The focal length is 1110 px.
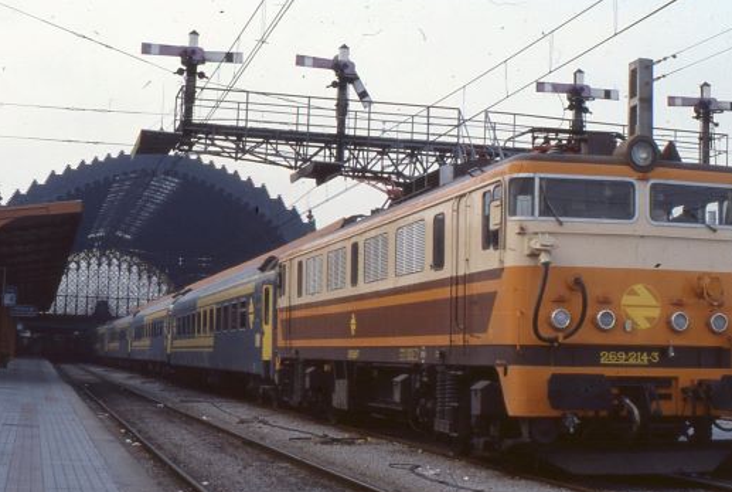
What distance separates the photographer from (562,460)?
12551 mm

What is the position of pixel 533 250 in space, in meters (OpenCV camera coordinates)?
(1.88, 0.05, 12.43)

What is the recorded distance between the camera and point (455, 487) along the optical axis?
1234cm

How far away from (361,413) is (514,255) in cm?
924

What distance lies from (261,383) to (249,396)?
543cm

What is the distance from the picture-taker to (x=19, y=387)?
34.5m

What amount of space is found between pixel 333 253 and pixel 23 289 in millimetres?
49752

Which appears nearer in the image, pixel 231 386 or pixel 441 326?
pixel 441 326

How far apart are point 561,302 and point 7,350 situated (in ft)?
197

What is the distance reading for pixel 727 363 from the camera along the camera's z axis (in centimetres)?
1292

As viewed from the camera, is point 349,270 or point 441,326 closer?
point 441,326

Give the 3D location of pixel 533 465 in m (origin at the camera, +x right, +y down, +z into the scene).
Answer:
(2.14, 2.82, 14.18)

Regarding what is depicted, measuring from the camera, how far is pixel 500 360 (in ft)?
41.2

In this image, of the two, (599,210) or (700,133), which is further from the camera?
(700,133)

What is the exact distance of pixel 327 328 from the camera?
1990cm

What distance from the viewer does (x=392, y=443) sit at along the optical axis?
1756 cm

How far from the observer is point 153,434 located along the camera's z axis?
1996 centimetres

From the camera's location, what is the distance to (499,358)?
1260cm

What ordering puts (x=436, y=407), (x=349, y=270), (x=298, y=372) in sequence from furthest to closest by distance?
(x=298, y=372) > (x=349, y=270) > (x=436, y=407)

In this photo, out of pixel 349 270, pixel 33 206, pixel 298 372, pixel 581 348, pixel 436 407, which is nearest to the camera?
pixel 581 348

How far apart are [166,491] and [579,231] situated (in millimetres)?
5508

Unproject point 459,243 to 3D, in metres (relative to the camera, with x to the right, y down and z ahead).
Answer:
(1.18, -0.04, 13.95)

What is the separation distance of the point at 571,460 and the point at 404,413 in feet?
18.0
